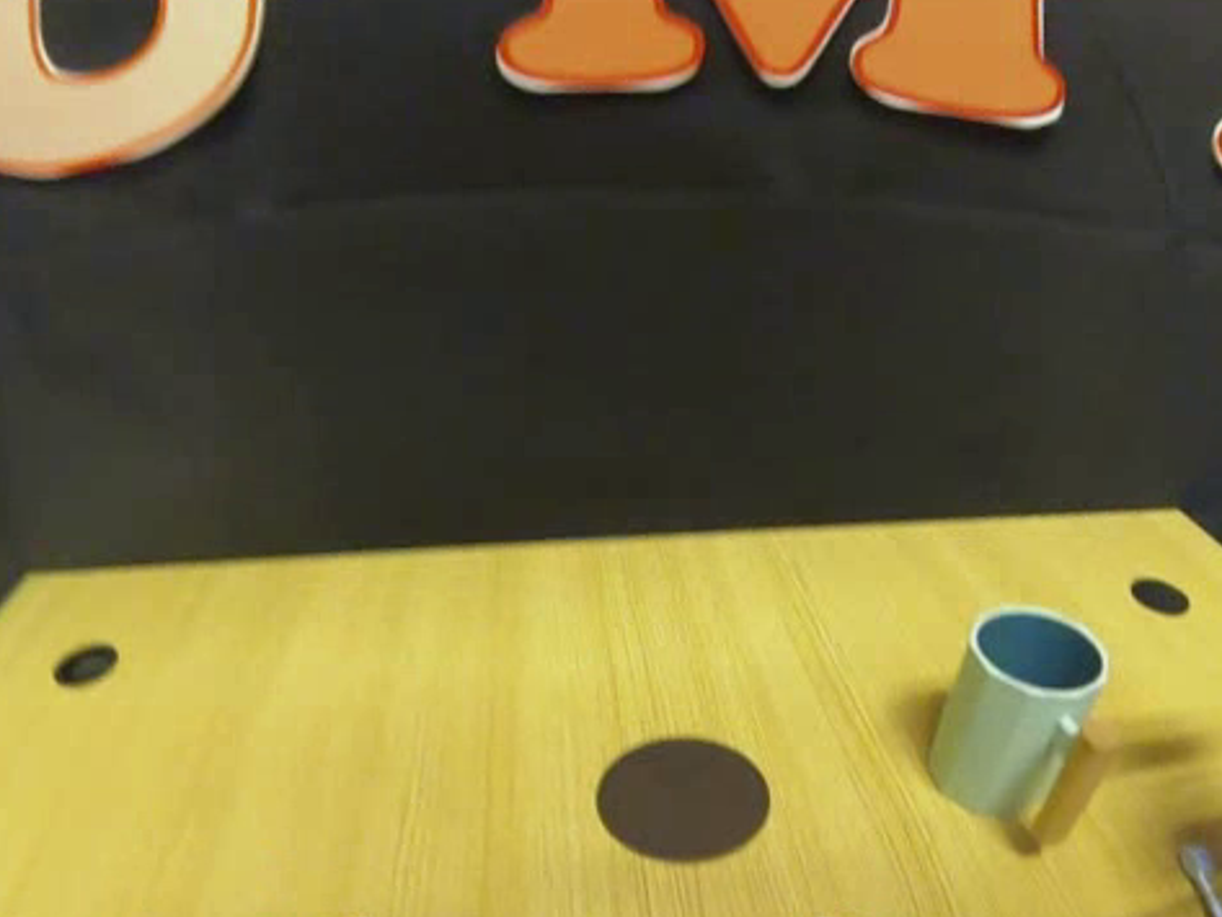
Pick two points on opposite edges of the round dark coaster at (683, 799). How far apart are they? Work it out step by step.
Actual size ≈ 9.1 cm
Edges: (598, 799), (768, 799)
Size in pixels = 768 - 598 = 170 px
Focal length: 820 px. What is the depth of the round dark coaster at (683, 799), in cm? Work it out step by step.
Distance = focal length * actual size / size in pixels = 820 * 9.1 / 170 = 43.9 cm
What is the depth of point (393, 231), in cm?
45.2
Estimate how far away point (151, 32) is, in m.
0.35
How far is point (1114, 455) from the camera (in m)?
0.56
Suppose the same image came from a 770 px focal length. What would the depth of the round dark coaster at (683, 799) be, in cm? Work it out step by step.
Distance = focal length * actual size / size in pixels = 770 * 9.1 / 170 = 41.2 cm
